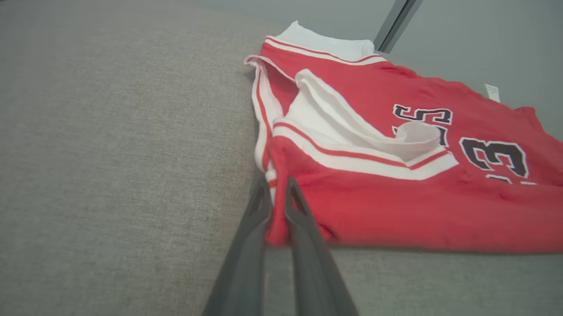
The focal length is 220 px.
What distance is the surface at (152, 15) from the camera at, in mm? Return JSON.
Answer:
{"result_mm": 248}
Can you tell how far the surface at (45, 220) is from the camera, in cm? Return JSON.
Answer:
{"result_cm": 10.3}
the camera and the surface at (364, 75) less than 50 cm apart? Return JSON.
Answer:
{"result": true}
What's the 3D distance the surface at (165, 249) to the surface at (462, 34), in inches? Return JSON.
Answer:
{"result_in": 32.9}
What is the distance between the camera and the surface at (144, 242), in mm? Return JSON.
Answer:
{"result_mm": 109}
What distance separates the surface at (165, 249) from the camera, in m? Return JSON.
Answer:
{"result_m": 0.109}
